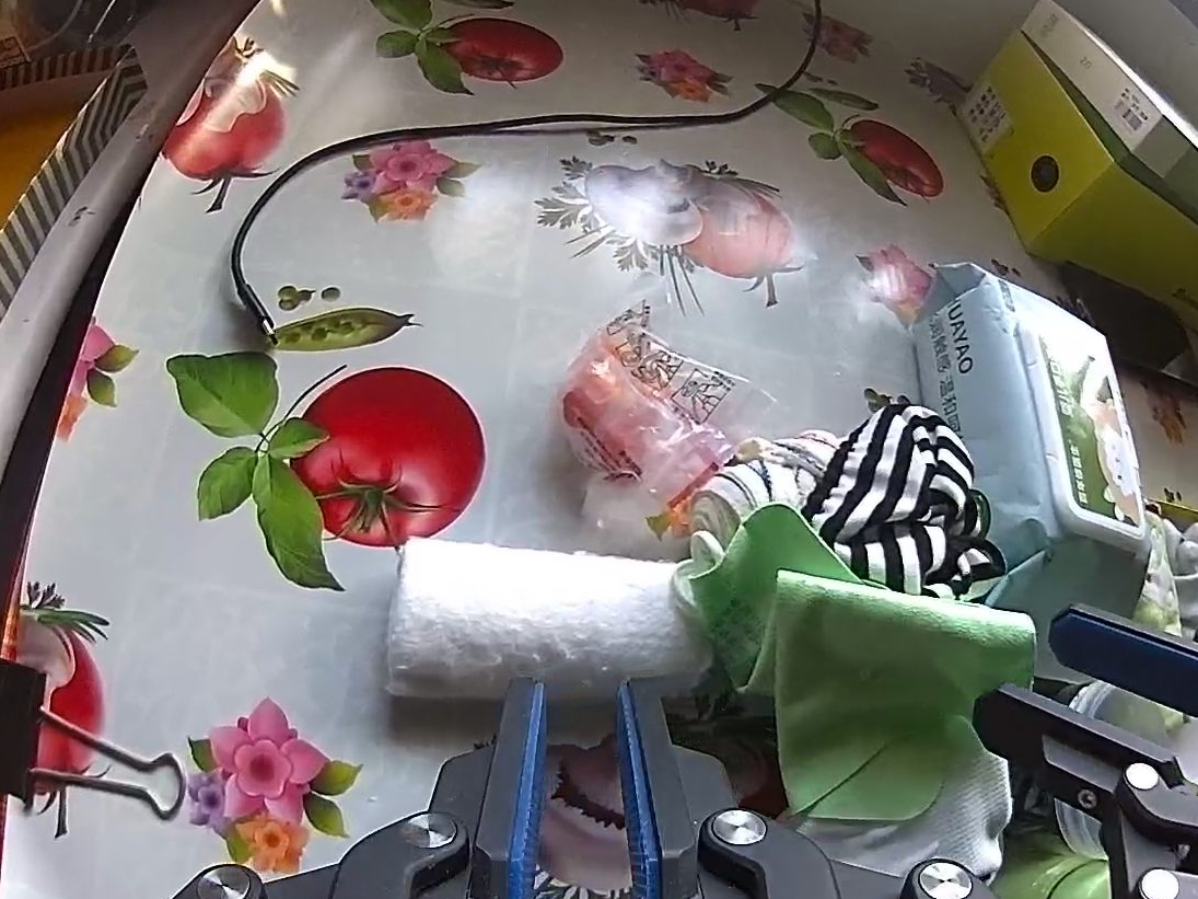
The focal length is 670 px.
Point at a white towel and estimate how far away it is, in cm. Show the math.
Position in the image: (478, 615)
Endpoints: (390, 615), (701, 635)
Span in the image = √((701 − 390)² + (635 − 615)²) = 312 px
Physical span ≈ 9.5 cm
Depth = focal length × physical span ÷ span in the image = 670 × 9.5 ÷ 312 = 20.4 cm
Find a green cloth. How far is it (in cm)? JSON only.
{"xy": [873, 675], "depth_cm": 18.3}
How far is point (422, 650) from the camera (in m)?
0.194
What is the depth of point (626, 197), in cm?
28.2
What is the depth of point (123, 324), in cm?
21.4
